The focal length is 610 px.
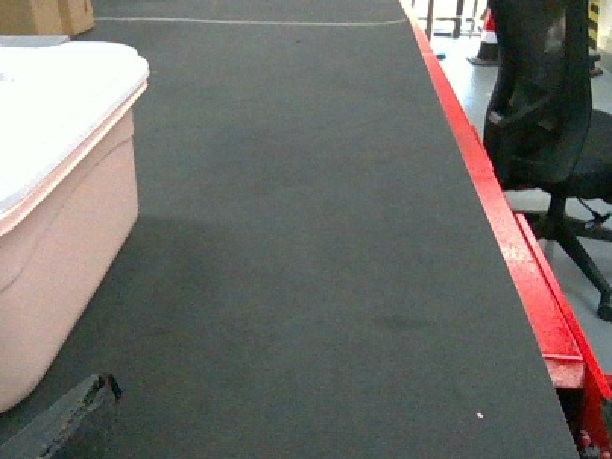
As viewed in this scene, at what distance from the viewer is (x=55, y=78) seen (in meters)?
0.45

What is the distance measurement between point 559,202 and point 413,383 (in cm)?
162.8

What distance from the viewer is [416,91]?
99.6 centimetres

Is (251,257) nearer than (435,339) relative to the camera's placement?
No

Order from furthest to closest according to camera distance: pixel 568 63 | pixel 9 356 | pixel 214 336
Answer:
pixel 568 63
pixel 214 336
pixel 9 356

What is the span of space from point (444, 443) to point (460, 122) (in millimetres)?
606

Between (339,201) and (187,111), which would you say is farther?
(187,111)

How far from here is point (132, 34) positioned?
1.35 meters

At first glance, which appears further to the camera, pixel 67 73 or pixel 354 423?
pixel 67 73

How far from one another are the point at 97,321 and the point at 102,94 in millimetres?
167

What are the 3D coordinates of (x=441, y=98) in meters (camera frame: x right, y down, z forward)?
(0.215, -0.208, 0.978)

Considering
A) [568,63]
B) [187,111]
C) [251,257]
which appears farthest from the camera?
[568,63]

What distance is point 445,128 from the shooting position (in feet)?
2.81

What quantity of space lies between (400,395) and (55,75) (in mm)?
341

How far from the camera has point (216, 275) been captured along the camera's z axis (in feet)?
1.70

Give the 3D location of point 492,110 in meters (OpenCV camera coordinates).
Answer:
(0.543, -0.346, 1.788)

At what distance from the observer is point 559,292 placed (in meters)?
0.51

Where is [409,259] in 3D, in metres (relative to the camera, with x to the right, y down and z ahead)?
(0.093, 0.027, 0.548)

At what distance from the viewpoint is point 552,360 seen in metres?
0.44

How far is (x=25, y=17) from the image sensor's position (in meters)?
1.16

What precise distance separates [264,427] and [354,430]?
56 mm

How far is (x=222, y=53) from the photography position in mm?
1190

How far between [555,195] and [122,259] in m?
1.50
